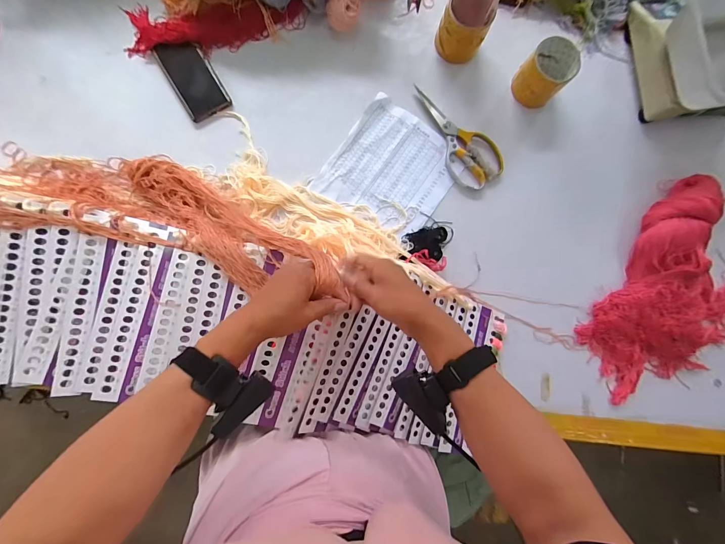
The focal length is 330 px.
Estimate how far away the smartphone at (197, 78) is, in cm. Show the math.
Edges: (162, 44), (207, 119)
True size across the line of sight ≈ 15.3 cm
Apparent size = √((207 - 162)² + (119 - 44)²) = 87 px
Distance from the camera = focal length · true size / apparent size = 330 · 15.3 / 87 = 58.0 cm
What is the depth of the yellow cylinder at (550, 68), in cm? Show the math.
Edges: (516, 101), (574, 43)
True size across the line of sight ≈ 14.7 cm
Apparent size = √((574 - 516)² + (101 - 43)²) = 82 px
Distance from the camera = focal length · true size / apparent size = 330 · 14.7 / 82 = 59.2 cm
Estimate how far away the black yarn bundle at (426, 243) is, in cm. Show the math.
Edges: (402, 240), (448, 241)
True size across the line of sight ≈ 8.3 cm
Apparent size = √((448 - 402)² + (241 - 240)²) = 46 px
Distance from the camera = focal length · true size / apparent size = 330 · 8.3 / 46 = 59.5 cm
